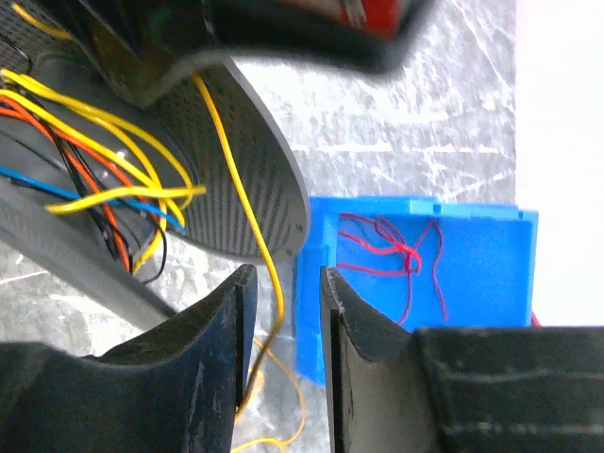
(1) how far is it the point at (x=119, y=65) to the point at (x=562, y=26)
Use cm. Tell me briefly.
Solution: I'd say 61.8 cm.
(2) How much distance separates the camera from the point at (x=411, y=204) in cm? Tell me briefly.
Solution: Its depth is about 30.0 cm.
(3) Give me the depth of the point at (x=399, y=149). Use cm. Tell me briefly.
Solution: It's roughly 45.3 cm from the lens.
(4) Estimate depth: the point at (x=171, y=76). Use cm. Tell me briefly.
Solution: It's about 11.6 cm away.
